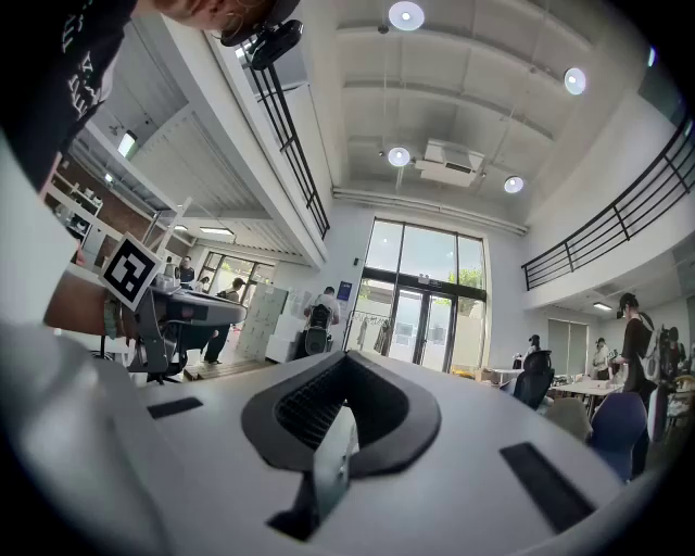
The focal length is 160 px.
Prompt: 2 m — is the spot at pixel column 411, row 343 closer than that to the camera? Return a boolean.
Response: False

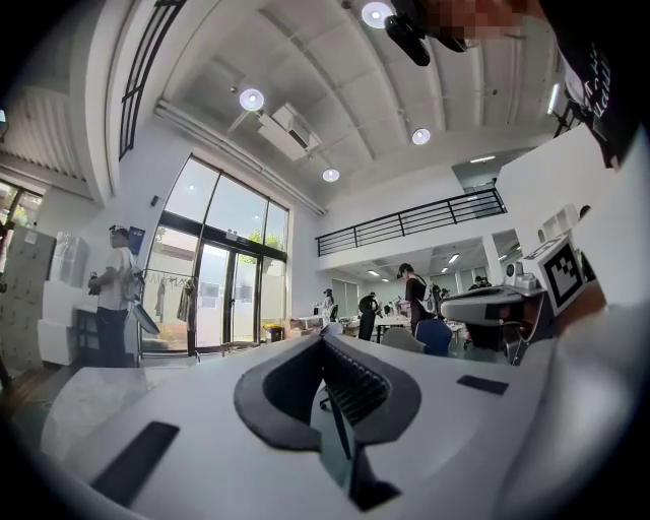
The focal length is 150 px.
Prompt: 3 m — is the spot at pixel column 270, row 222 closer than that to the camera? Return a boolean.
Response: False

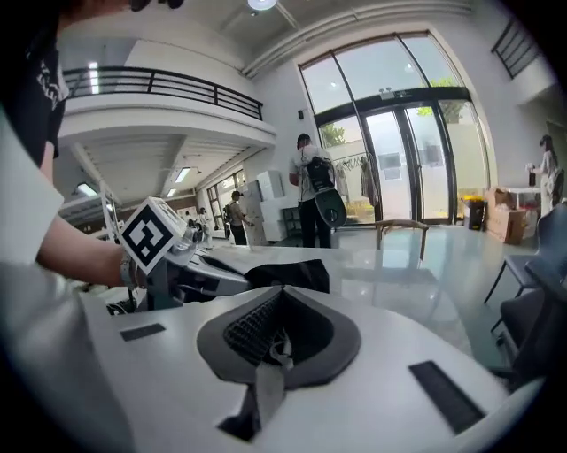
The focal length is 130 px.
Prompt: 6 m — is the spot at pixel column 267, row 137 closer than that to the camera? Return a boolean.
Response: True

